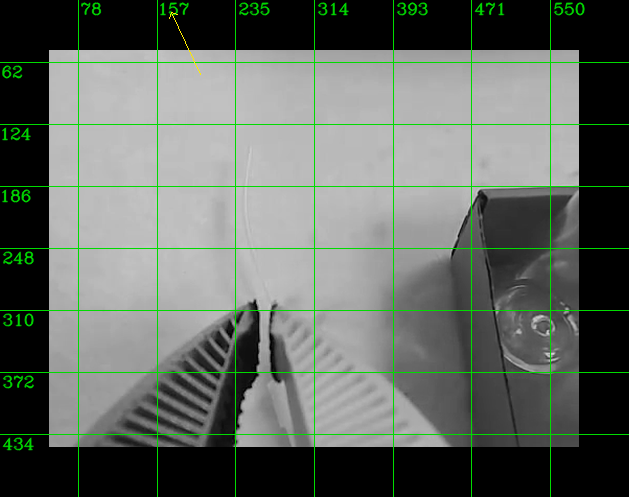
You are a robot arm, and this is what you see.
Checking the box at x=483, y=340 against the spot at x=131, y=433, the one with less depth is the spot at x=131, y=433.
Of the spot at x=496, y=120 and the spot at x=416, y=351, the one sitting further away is the spot at x=496, y=120.
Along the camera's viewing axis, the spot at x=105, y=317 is 0.198m out.
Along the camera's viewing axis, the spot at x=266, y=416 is 0.183m out.
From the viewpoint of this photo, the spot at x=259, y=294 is 0.203m away.
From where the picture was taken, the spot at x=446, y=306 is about 0.202m away.
